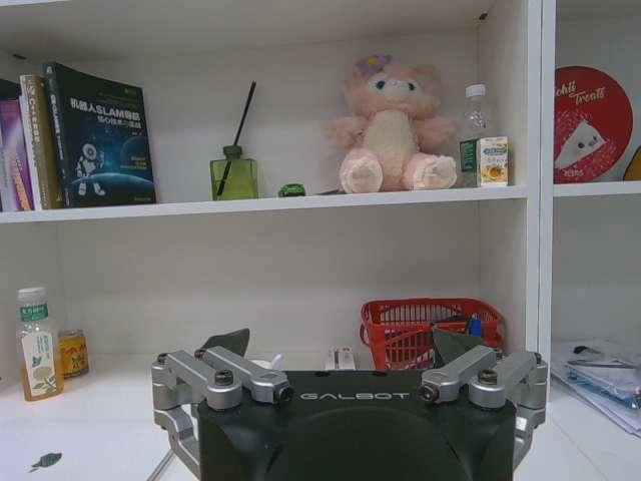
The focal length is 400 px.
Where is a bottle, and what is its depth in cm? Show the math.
Pixel: (38, 350)
Edges: (32, 287), (44, 398)
Apparent span = √((44 − 32)² + (398 − 287)²) = 112 px
Physical span ≈ 20.7 cm
Depth = focal length × physical span / apparent span = 400 × 20.7 / 112 = 73.9 cm
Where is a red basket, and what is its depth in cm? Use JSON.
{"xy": [399, 326], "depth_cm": 69.0}
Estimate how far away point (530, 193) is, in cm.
59.4
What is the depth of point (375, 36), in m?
0.800
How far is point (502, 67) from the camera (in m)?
0.674
